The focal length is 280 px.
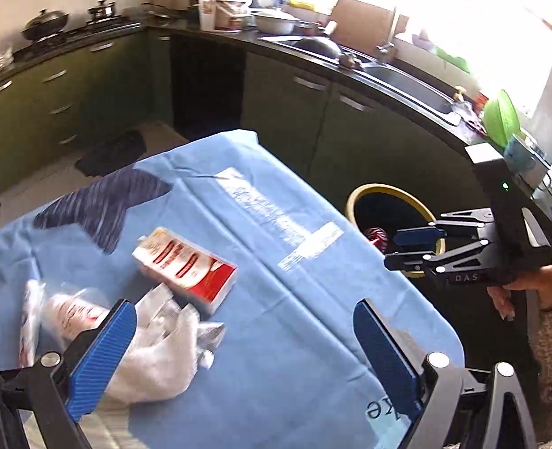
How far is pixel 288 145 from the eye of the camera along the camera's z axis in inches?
42.19

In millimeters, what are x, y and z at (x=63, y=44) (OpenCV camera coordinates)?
(-1138, -1027, 930)

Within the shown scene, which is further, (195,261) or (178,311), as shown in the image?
(195,261)

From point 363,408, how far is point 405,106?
0.732m

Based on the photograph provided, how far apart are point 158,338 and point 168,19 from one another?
1944 millimetres

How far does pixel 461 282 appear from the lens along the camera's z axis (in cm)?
19.2

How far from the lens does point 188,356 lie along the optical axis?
0.711 feet

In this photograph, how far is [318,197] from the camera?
0.448 meters

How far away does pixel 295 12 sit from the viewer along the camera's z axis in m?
1.168

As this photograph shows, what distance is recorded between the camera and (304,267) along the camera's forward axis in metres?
0.355

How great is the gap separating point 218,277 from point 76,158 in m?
1.748

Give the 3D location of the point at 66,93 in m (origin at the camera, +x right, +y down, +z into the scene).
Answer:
(-1.174, -0.774, 1.105)

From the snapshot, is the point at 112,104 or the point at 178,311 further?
the point at 112,104

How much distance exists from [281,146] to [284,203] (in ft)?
2.407

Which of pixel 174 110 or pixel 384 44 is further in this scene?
pixel 174 110

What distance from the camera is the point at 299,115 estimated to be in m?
0.954

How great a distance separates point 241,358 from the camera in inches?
10.40

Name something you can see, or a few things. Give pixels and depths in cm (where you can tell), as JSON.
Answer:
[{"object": "crumpled white tissue", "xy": [158, 355], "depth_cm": 21.5}, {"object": "blue tablecloth", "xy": [283, 337], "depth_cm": 28.9}, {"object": "clear plastic cup", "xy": [68, 315]}, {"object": "bin", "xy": [385, 212], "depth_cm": 61.3}, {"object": "sink", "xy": [402, 77], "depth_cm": 95.6}]
